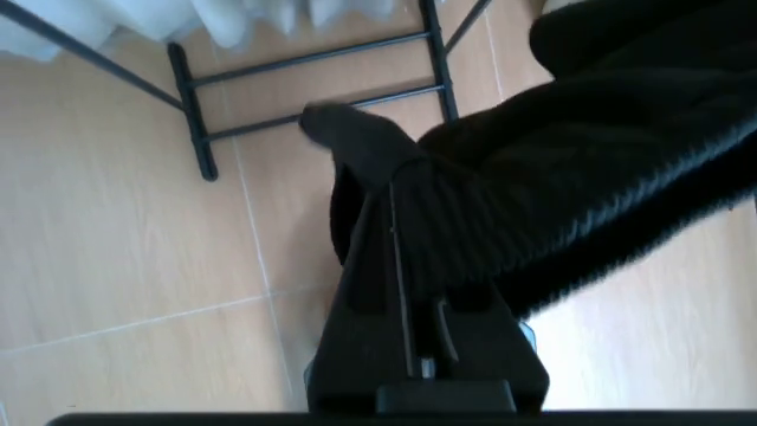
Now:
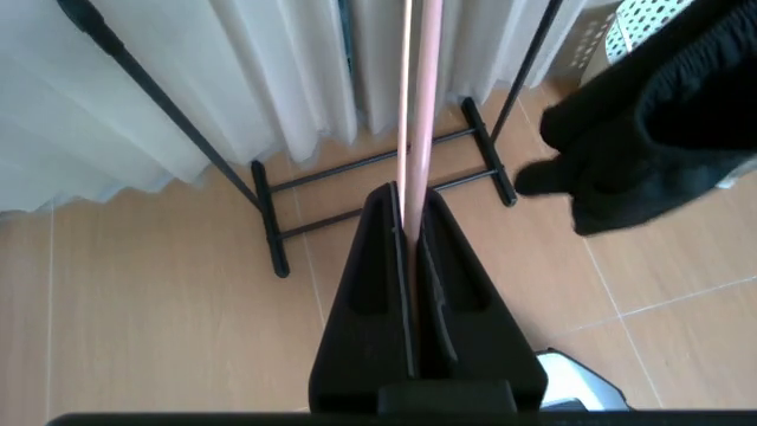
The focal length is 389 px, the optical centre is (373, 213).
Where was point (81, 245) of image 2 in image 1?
out of view
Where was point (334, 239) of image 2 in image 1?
[267, 144]
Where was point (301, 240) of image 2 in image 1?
[230, 142]
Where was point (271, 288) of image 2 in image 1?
[199, 190]
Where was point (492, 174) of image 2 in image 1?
[439, 90]
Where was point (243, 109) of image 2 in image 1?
out of view
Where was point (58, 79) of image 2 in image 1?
out of view
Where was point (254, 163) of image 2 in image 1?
[172, 45]
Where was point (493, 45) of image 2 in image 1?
out of view
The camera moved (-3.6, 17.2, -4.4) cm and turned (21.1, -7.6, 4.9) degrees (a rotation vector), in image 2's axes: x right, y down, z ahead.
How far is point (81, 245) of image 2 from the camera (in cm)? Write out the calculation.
Same point in image 1: out of view, so can't triangulate
Depth by eye: about 128.8 cm
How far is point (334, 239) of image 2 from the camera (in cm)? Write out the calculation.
Same point in image 1: (267, 144)
Lens distortion: small
Corrected for the turn = (267, 144) rotated by (-21.1, 7.6, -4.9) degrees = (322, 296)
Shift in y = 296 - 239 = 57 px
Pixels from centre = 296 - 213 = 83 px
Depth = (focal length * move down - pixels from centre * move ahead) / shift = (389 * 17.2 - 83 * (-4.4)) / 57 = (6690.8 - (-365.2)) / 57 = 7056 / 57 = 123.8 cm
